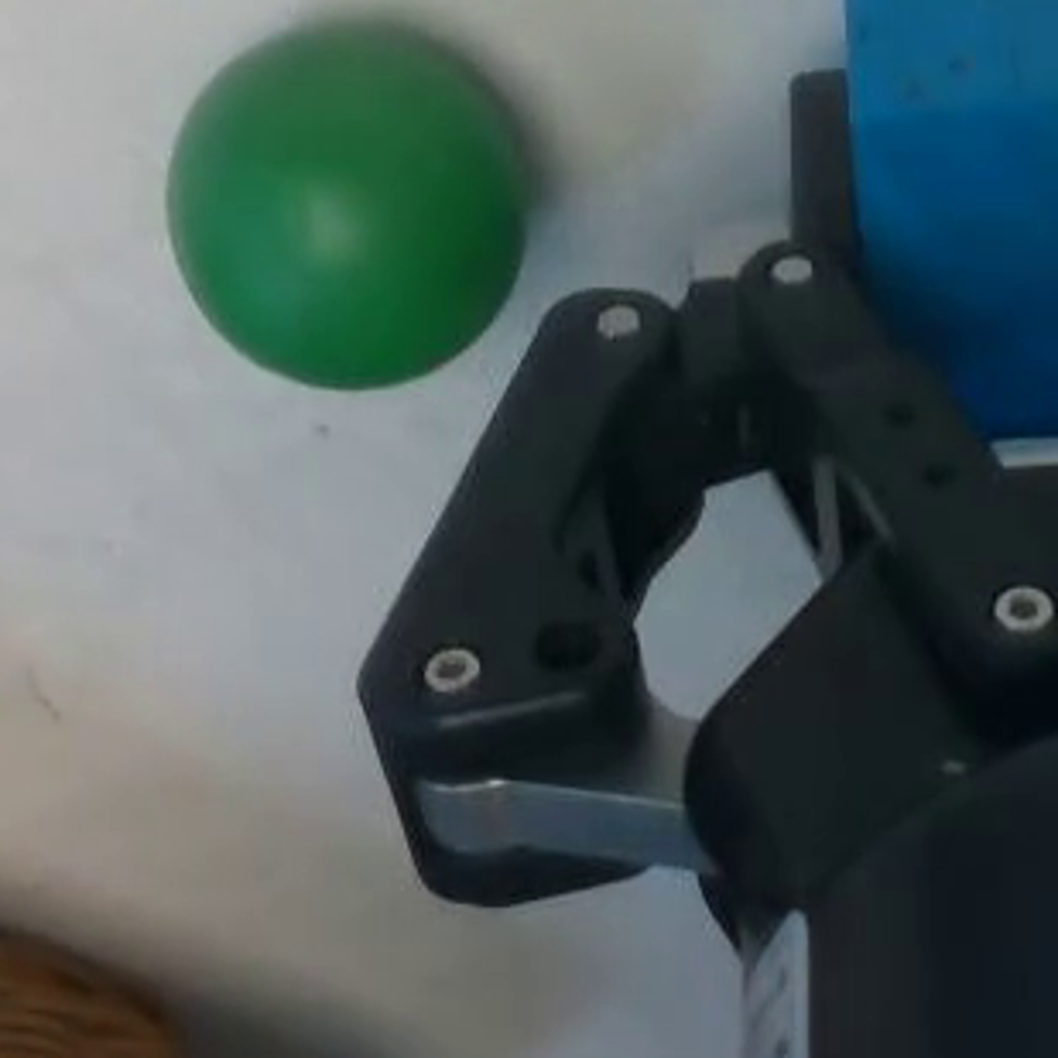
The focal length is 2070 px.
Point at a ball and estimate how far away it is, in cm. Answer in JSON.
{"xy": [347, 200], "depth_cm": 23.6}
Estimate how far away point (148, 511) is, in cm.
32.2
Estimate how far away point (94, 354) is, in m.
0.300
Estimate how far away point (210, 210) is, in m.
0.238
